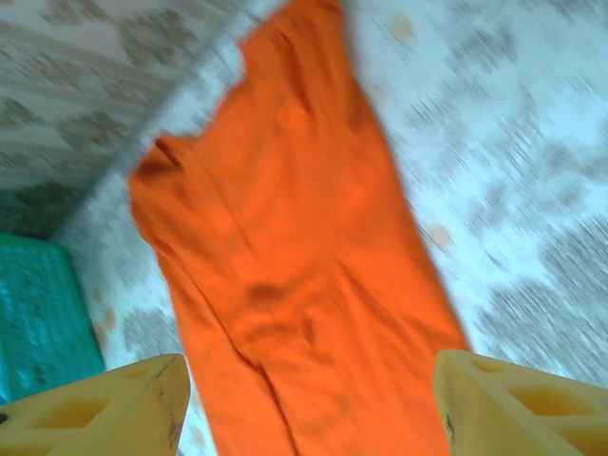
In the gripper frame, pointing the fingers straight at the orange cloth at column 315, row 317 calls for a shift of 1 centimeter to the right and 10 centimeters down.
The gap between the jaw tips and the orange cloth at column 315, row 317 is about 18 centimeters.
